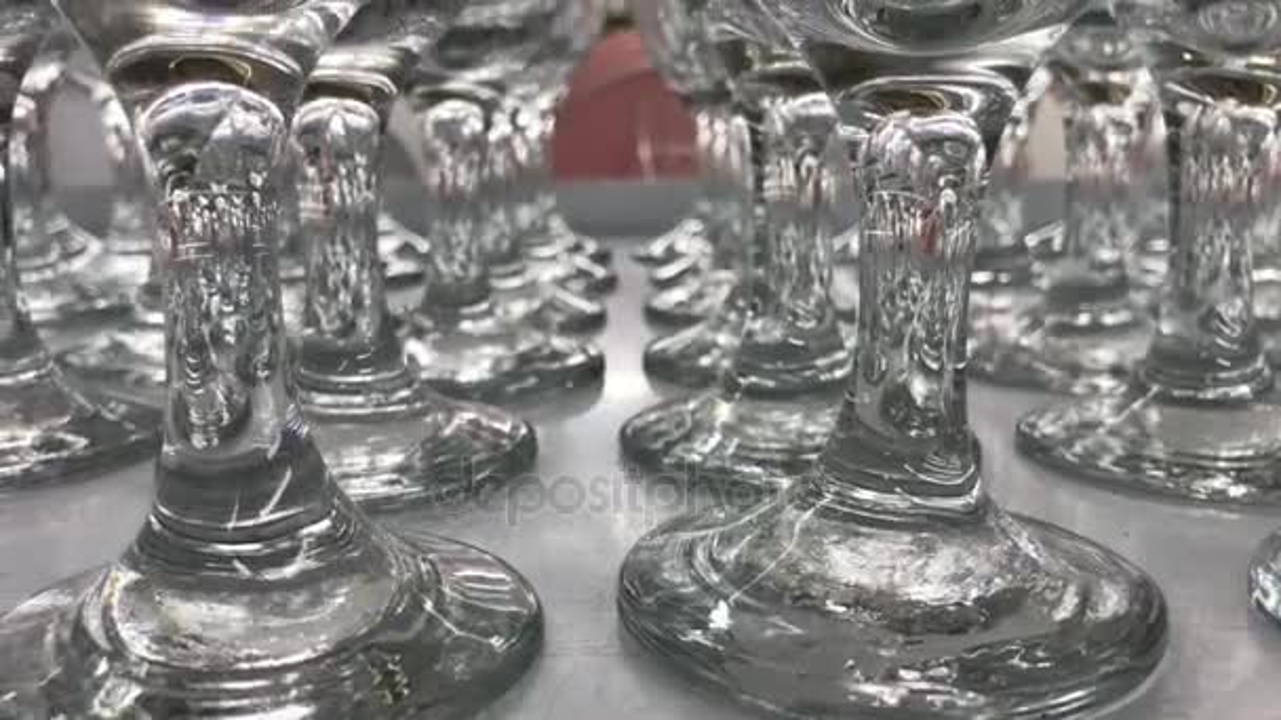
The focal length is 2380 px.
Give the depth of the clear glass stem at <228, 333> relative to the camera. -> 325 mm
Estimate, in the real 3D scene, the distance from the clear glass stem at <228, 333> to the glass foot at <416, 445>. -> 86 mm
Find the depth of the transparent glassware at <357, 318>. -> 425 mm
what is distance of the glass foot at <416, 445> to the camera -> 407 mm
